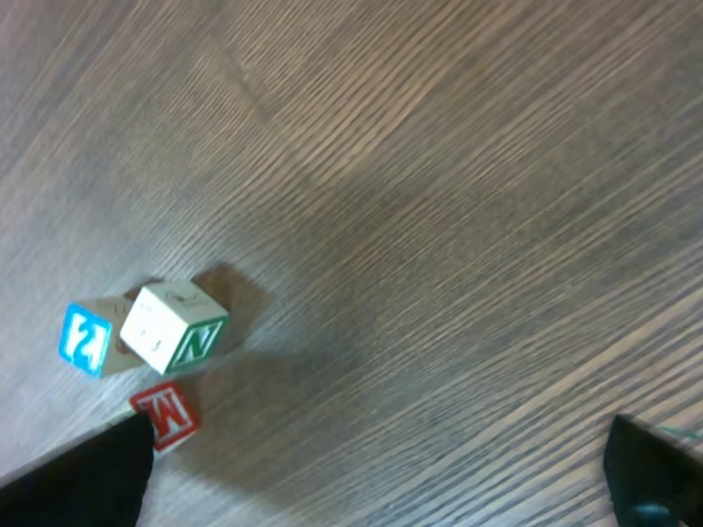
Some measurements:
[request] You're trying to reach the red-edged cube at (x=160, y=401). Move left or right?
[reply] To reach the red-edged cube at (x=160, y=401), the hand has to go left.
[request] how far ahead along the gripper direction is the red-edged cube at (x=160, y=401)
Give it in inches. Roughly is fine.
[reply] The red-edged cube at (x=160, y=401) lies ahead of the gripper tips, along the gripper axis, by 5 inches.
[request] To center the gripper on the animal cube at (x=176, y=321), go left or right?
[reply] In this image, the animal cube at (x=176, y=321) sits on the gripper's left.
[request] Question for the scene: gripper goes 2 inches ahead in its facing direction — is the animal cube at (x=176, y=321) still beyond it? Write 1 for yes and 0 for no.
[reply] 1
